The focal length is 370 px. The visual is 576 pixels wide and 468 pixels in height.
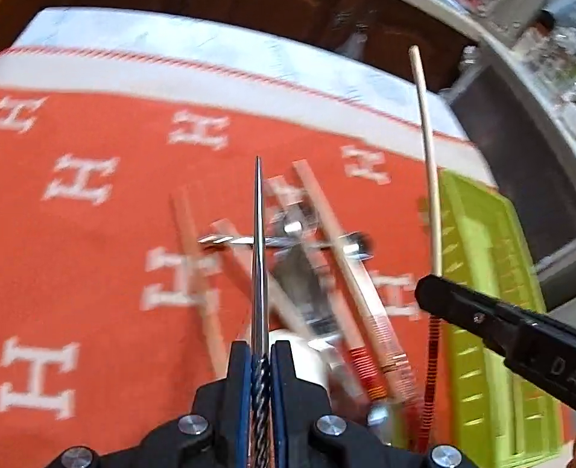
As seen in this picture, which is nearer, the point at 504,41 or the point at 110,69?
the point at 110,69

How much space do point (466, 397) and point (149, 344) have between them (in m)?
0.251

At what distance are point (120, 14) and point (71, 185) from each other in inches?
12.38

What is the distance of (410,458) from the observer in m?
0.071

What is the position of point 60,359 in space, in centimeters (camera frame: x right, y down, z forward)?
(-13.2, 7.2, 17.8)

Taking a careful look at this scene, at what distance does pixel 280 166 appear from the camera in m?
0.333

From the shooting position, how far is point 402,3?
76.3cm

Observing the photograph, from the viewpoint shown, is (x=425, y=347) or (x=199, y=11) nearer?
(x=425, y=347)

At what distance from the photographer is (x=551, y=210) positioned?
66.9 cm

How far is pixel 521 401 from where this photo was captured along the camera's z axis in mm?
296

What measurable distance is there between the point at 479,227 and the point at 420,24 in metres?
0.682

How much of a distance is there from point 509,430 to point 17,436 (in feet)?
1.322

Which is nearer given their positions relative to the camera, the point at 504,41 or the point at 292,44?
the point at 292,44

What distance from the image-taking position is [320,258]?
0.955 feet

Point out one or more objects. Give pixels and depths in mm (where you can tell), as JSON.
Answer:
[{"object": "orange cloth", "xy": [61, 273], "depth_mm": 205}, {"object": "pale table", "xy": [158, 26], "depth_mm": 407}, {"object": "metal chopstick", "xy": [257, 237]}]

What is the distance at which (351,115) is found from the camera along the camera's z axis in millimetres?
432

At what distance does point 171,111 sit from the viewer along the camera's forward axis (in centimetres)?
31.9

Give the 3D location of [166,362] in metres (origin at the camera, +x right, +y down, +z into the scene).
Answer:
(-0.072, 0.077, 0.205)
